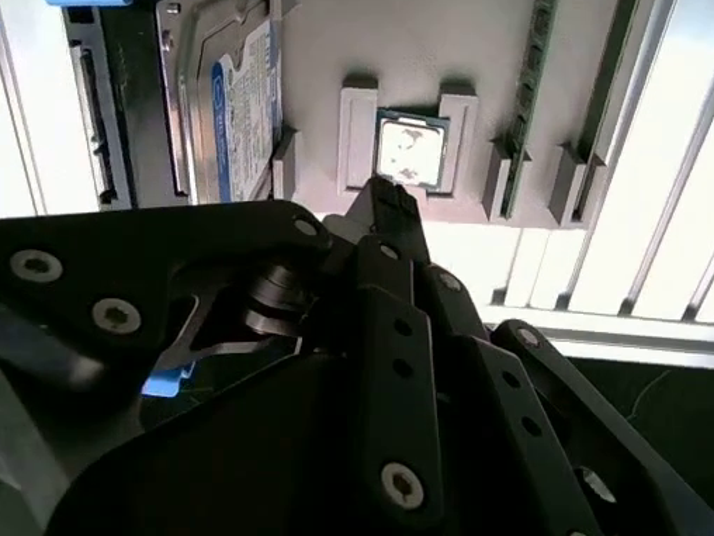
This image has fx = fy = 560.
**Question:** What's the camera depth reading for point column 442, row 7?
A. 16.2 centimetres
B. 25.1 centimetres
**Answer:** B

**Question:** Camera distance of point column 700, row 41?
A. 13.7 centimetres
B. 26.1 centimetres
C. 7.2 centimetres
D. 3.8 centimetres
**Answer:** B

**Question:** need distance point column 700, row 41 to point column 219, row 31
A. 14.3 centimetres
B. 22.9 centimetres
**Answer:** B

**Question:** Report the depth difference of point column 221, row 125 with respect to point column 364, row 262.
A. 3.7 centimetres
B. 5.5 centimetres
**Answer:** B

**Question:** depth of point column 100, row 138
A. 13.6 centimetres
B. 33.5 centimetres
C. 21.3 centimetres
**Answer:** A

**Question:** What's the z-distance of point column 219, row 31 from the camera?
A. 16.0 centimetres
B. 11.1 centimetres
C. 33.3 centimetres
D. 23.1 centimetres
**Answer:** A

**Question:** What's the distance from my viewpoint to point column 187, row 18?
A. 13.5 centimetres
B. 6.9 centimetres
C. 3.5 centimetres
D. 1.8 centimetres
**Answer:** A

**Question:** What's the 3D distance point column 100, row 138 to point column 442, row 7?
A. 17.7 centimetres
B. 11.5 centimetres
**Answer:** A

